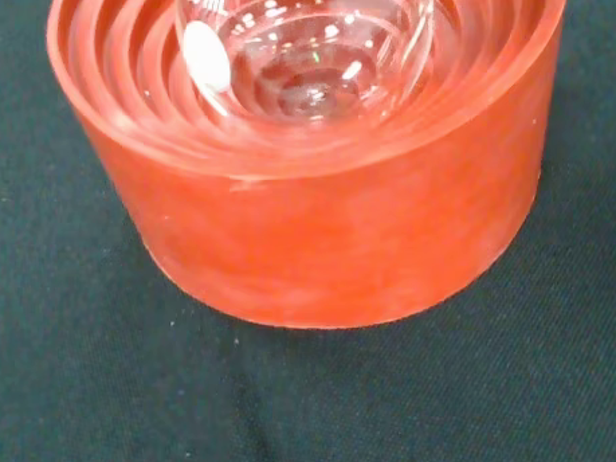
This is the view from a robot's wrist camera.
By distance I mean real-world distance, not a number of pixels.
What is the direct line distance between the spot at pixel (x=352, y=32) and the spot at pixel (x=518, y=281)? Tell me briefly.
Just about 6.0 cm.
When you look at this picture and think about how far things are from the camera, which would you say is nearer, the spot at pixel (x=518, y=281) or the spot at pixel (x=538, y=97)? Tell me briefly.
the spot at pixel (x=538, y=97)
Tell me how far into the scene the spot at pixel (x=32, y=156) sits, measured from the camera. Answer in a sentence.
The camera is 20.3 cm from the spot at pixel (x=32, y=156).
